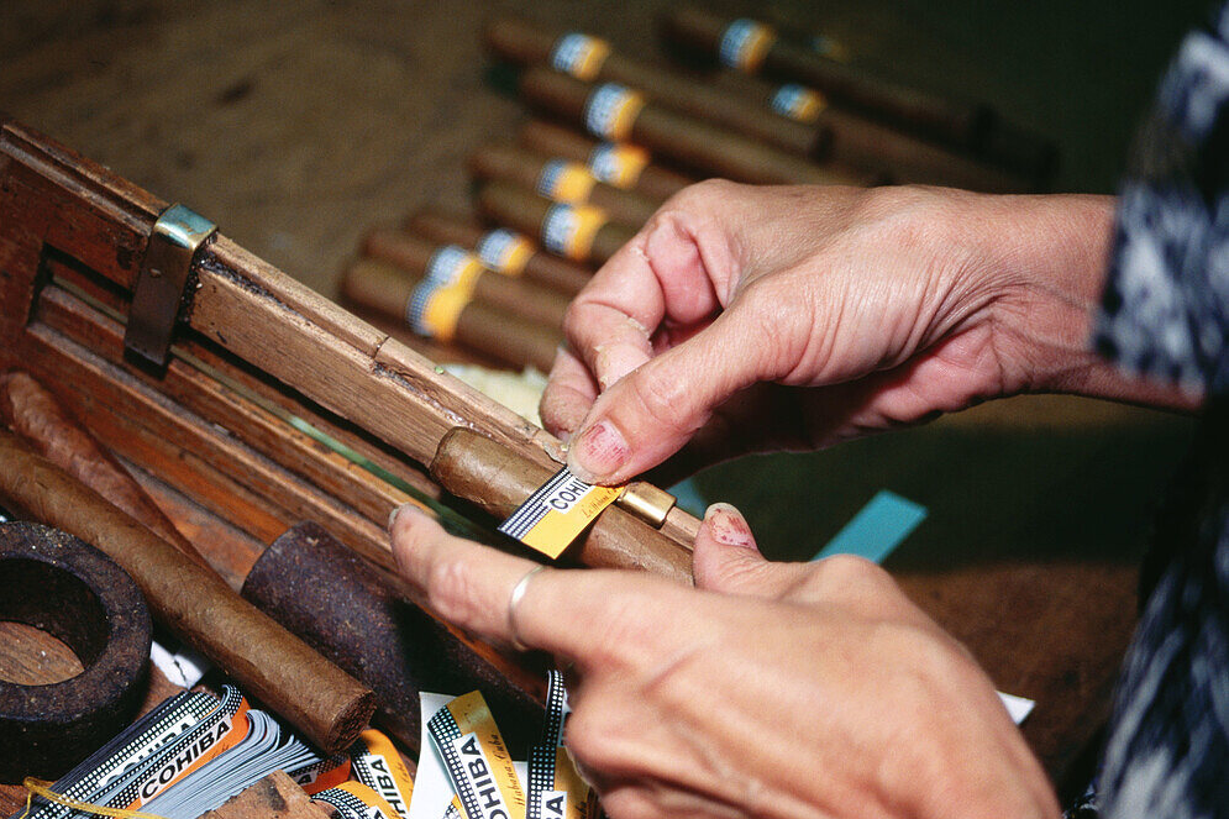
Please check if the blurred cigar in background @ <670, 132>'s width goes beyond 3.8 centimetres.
no
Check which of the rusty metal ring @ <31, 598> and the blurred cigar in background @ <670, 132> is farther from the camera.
blurred cigar in background
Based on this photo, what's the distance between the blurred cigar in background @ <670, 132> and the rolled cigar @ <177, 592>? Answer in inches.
12.4
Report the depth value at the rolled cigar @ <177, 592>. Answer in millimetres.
377
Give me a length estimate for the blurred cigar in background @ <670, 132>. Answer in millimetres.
146
